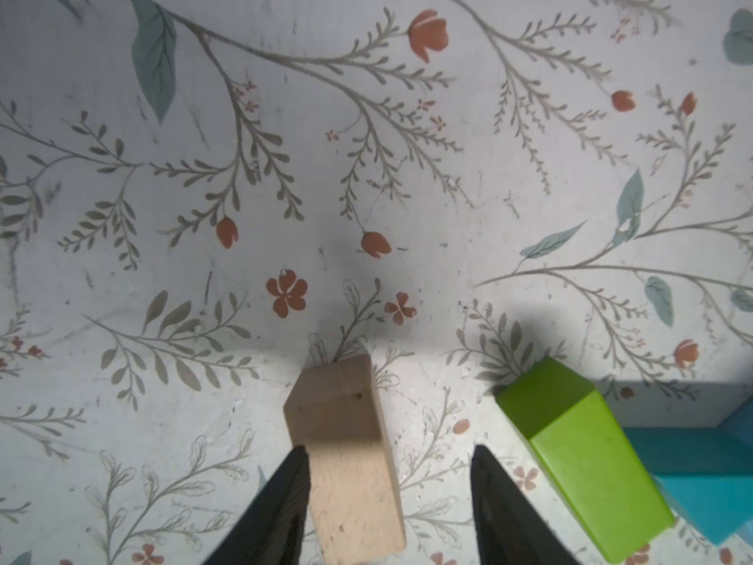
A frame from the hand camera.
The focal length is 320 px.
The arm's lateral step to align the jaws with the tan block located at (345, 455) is 14 mm left.
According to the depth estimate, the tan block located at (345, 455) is 103 mm from the camera.
